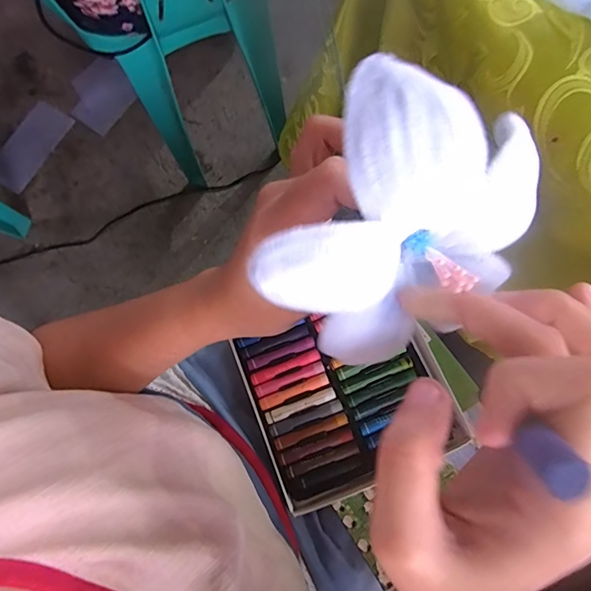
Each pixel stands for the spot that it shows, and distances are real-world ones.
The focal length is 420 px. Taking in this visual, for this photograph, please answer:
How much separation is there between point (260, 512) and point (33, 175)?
108.1cm

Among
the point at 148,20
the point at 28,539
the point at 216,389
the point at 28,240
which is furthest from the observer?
the point at 28,240

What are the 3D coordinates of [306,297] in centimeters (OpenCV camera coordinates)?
(0.4, 0.1, 14.2)

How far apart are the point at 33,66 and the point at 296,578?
4.236ft

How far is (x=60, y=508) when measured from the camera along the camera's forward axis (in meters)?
0.182

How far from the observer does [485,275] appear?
0.520ft

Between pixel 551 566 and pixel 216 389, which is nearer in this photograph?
pixel 551 566

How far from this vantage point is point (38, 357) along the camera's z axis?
29.4 centimetres

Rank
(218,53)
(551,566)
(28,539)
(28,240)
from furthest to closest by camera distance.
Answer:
(218,53) → (28,240) → (28,539) → (551,566)

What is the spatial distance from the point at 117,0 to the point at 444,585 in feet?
2.412

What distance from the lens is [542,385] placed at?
11.6 centimetres

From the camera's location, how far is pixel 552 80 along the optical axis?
0.228 metres

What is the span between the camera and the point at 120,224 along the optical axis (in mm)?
1031

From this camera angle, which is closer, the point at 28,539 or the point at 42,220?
the point at 28,539

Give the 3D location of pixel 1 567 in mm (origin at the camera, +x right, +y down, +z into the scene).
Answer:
(-110, 102, 158)

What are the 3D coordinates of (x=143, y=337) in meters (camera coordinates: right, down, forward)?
(-0.095, 0.026, 0.263)

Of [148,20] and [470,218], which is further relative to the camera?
[148,20]

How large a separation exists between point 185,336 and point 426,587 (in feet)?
0.571

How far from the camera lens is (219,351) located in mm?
414

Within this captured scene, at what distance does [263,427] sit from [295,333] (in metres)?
0.092

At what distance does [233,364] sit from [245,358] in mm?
14

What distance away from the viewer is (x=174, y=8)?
23.90 inches

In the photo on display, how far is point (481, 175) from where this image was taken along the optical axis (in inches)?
5.21
